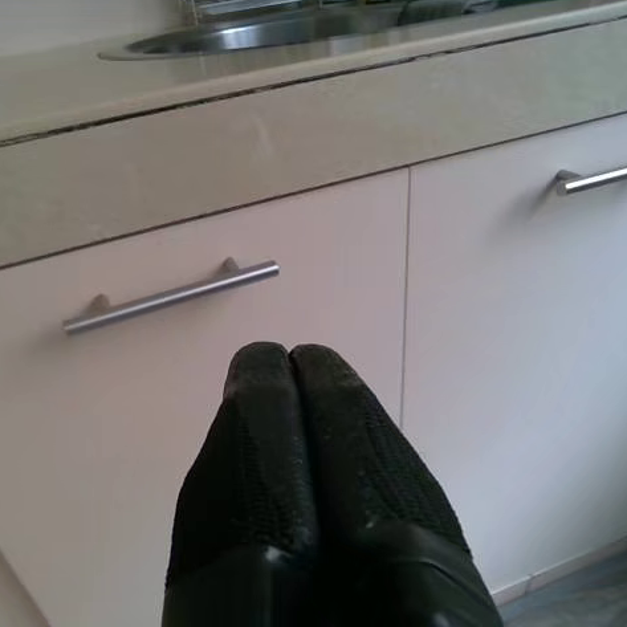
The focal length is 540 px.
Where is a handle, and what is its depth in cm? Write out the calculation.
Pixel: (232, 276)
Edge pixels: (65, 321), (273, 261)
Size in the image = sqrt((273 - 65)**2 + (321 - 261)**2) = 216 px
True size ~ 14.0 cm
Distance = focal length * true size / size in the image = 540 * 14.0 / 216 = 35.0 cm
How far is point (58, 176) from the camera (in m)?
0.310
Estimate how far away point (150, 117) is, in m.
0.309
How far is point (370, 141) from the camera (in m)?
0.364
